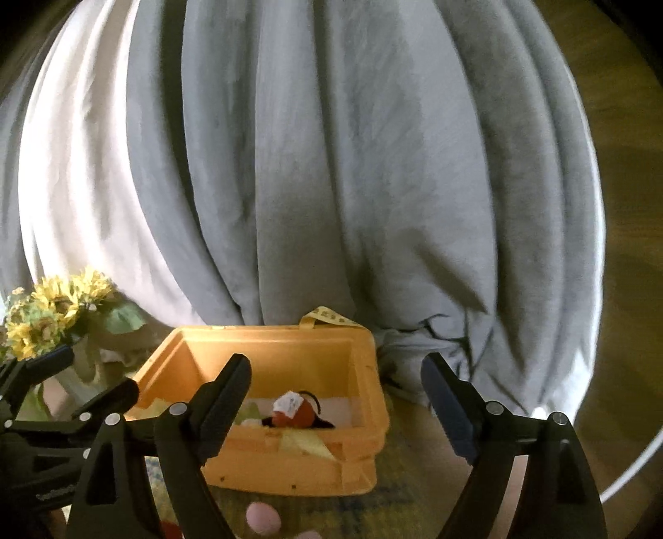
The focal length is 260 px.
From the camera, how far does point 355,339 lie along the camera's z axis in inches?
13.22

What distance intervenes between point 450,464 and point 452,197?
13.41 inches

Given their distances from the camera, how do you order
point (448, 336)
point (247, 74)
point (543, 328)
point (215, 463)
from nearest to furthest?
point (543, 328), point (215, 463), point (247, 74), point (448, 336)

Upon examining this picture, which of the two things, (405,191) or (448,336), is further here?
(448,336)

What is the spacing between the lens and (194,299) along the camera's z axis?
0.36 m

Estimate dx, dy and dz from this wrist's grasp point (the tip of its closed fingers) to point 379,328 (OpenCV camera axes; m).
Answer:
(0.076, 0.039, 0.310)

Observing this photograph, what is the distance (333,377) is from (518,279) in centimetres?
28.8

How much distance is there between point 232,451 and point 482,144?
16.12 inches

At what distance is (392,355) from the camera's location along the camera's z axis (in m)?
0.40

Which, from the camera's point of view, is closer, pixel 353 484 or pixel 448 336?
pixel 353 484

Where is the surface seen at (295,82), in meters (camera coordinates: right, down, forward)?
(-0.045, -0.227, 0.217)

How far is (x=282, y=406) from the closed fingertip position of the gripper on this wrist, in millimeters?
134

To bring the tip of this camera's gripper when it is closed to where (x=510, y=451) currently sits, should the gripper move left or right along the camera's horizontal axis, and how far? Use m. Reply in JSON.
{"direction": "right", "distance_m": 0.048}

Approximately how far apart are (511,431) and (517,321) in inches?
9.12

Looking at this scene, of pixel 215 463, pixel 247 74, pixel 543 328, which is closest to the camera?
pixel 543 328

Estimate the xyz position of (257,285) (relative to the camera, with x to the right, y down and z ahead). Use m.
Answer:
(-0.115, -0.001, 0.368)

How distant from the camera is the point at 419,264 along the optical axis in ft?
1.03

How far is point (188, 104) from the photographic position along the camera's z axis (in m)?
0.23

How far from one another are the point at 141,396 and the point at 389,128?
415 mm

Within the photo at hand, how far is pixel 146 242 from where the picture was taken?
0.38 metres

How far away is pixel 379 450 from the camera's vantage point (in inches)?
7.64

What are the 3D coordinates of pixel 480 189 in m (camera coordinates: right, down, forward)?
(0.148, -0.099, 0.218)

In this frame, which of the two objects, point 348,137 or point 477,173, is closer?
point 477,173

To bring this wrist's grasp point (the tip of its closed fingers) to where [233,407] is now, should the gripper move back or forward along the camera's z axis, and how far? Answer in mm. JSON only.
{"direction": "back", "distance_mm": 45}

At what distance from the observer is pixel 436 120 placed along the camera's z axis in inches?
7.98

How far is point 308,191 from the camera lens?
0.28 m

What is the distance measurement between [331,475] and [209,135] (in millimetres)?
440
